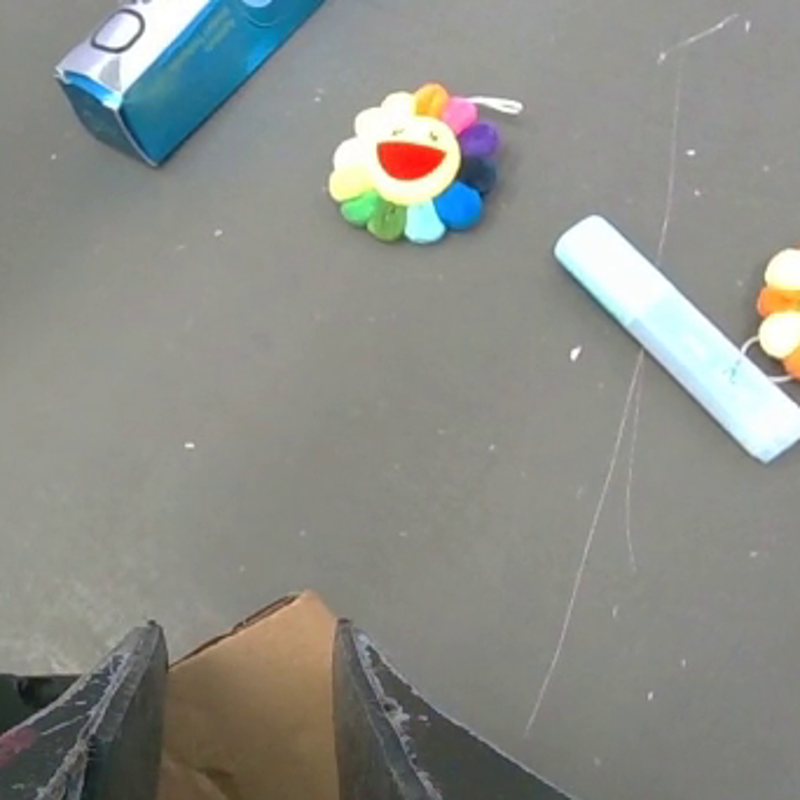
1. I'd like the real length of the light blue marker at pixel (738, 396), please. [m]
About 0.117 m.
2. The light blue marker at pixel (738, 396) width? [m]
Somewhere near 0.023 m.
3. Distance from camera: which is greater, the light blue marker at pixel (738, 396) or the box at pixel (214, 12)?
The box is more distant.
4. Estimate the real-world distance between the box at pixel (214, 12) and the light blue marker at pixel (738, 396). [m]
That's roughly 0.286 m.
